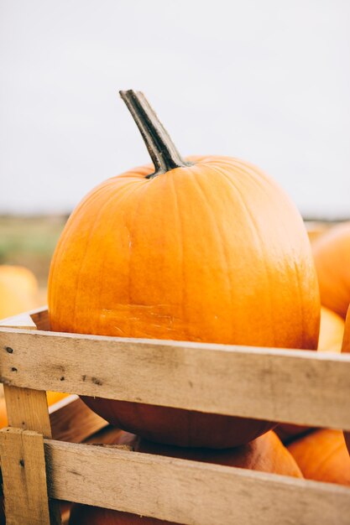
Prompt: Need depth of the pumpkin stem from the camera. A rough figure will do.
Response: I'd estimate 33 inches.

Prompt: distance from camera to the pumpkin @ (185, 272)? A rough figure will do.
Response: I'd estimate 29 inches.

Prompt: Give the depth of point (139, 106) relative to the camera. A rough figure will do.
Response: 33 inches from the camera.

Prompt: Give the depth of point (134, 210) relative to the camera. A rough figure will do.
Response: Maybe 31 inches.

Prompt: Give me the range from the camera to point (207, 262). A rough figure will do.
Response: About 29 inches from the camera.

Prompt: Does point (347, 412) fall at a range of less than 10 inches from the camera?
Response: No.

